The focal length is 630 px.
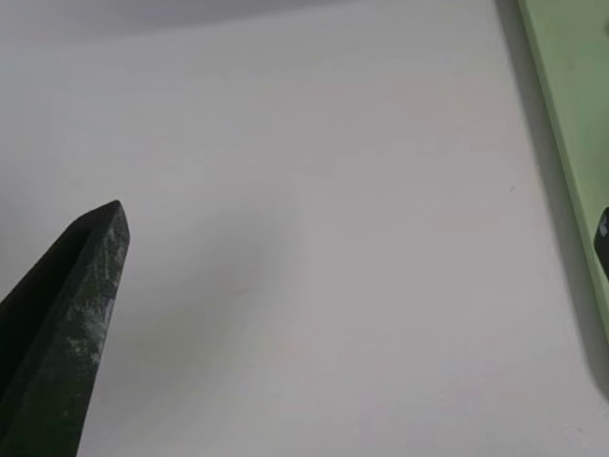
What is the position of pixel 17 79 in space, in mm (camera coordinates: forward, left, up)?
(299, 135, 70)

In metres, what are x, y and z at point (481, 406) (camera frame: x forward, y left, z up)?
(0.260, -0.073, -0.074)

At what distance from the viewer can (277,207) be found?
0.925 ft

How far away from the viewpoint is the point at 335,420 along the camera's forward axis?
10.20 inches

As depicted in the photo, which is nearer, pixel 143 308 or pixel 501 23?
pixel 143 308

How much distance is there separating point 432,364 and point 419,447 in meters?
0.034

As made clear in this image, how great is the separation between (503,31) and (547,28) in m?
0.020

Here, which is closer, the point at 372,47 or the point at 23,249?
the point at 23,249

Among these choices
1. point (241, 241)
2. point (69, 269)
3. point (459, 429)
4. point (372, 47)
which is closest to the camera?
point (69, 269)

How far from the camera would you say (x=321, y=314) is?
27.0 centimetres

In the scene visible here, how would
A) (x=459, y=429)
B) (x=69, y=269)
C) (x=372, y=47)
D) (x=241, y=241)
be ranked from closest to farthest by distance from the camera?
(x=69, y=269), (x=459, y=429), (x=241, y=241), (x=372, y=47)

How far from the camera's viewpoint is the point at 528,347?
265 millimetres

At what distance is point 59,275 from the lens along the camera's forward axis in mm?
98

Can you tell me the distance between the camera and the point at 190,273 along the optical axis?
0.275 metres

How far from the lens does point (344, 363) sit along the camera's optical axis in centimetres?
26.5

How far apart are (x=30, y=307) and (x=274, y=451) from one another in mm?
186

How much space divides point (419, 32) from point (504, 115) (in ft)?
0.185

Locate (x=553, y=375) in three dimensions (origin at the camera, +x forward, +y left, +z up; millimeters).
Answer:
(262, -105, -62)

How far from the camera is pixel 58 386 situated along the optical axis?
0.286 ft

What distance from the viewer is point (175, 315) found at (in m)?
0.271

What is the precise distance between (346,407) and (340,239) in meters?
0.071

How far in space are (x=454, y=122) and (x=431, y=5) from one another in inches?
2.39

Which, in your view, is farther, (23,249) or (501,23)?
(501,23)
